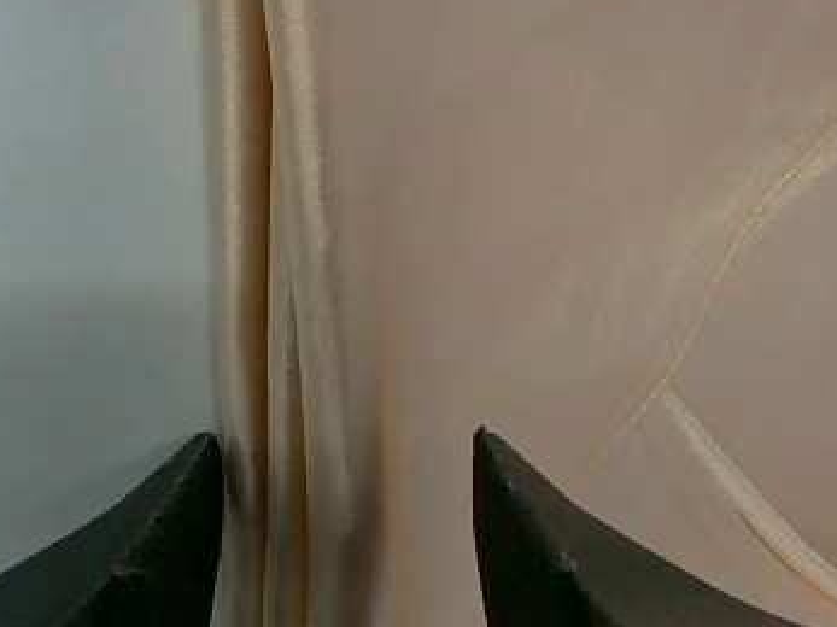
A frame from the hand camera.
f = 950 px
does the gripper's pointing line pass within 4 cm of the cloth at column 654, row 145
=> nope
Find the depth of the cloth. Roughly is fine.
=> The camera is 18 cm from the cloth.
